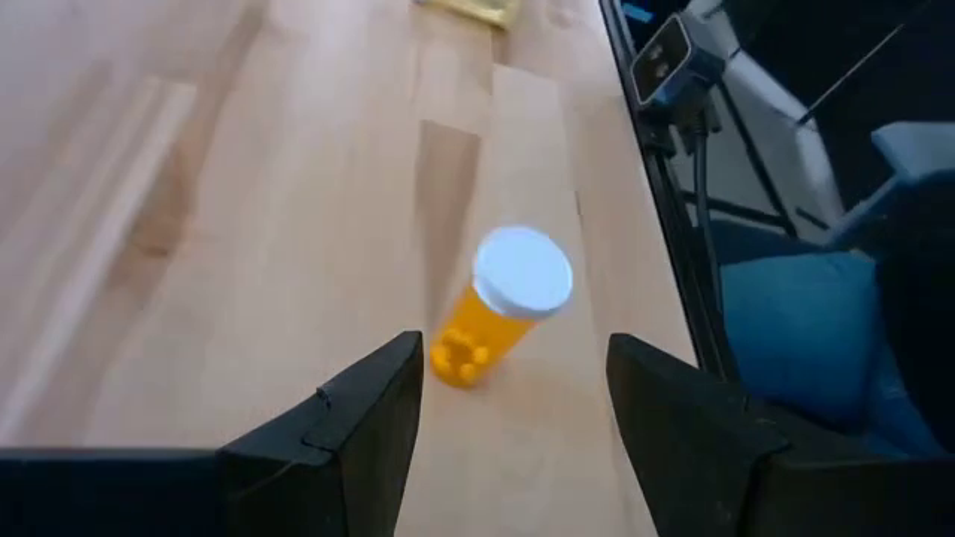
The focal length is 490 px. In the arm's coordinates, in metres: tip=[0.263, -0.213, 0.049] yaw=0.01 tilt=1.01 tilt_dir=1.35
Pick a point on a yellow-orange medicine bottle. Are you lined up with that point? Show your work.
Yellow-orange medicine bottle: pixel (518, 290)
Where the gripper would land if it went straight down: (442, 440)
Offset right in the image ≈ -0.006 m (measured in the arm's xy plane; from this camera angle, the point appears right of the landing spot)
Offset up in the image ≈ 0.010 m
Image right, in the arm's axes = (cos(yaw), sin(yaw)) = (cos(0.01), sin(0.01)) = (1.000, 0.010)
Image up, in the arm's axes = (-sin(yaw), cos(yaw)) = (-0.010, 1.000)
Move = offset right × image right + offset up × image up = -0.006 × (1.000, 0.010) + 0.010 × (-0.010, 1.000) = (-0.006, 0.010) m
New position = tip + move = (0.263, -0.213) + (-0.006, 0.010) = (0.257, -0.203) m
Length of the move = √((-0.006)² + 0.010²) = 0.012 m
Lined up (within 0.02 m)? 0.012 < 0.02, so yes
